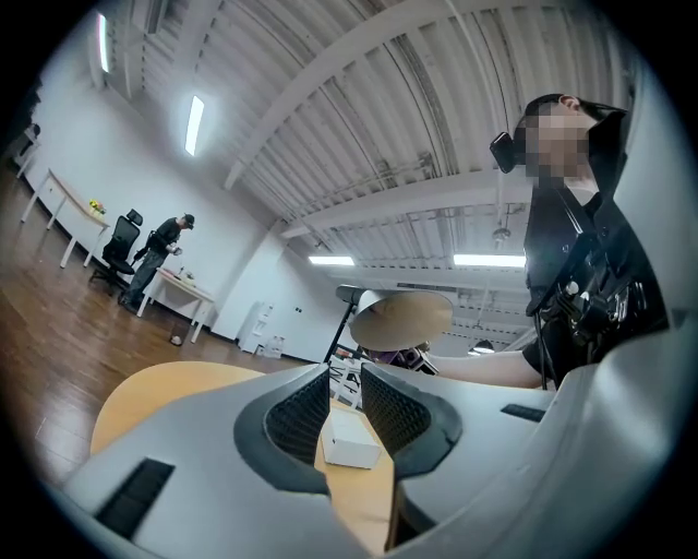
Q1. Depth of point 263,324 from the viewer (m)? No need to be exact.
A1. 3.23 m

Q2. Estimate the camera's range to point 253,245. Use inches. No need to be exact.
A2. 132 in

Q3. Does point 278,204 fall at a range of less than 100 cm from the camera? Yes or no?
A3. no

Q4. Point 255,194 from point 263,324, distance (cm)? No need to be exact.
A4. 284 cm

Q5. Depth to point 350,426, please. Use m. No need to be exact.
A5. 0.43 m

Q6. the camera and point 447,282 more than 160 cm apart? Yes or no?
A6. yes

